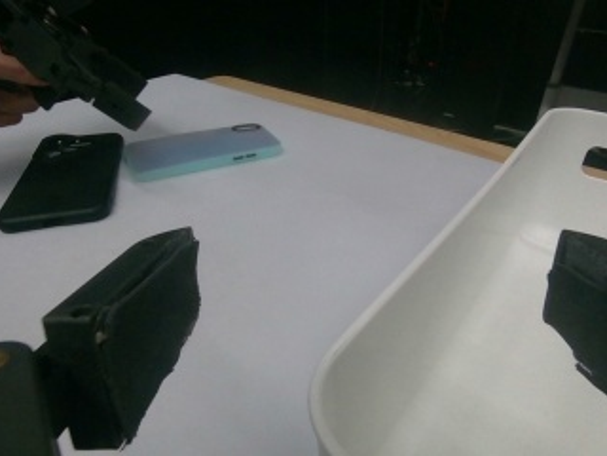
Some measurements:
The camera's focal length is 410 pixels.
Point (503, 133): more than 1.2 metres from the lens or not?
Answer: yes
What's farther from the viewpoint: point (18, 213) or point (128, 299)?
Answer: point (18, 213)
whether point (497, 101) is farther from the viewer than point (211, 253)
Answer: yes
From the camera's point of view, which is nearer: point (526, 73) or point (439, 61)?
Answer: point (526, 73)
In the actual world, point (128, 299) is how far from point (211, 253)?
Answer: 0.23 metres
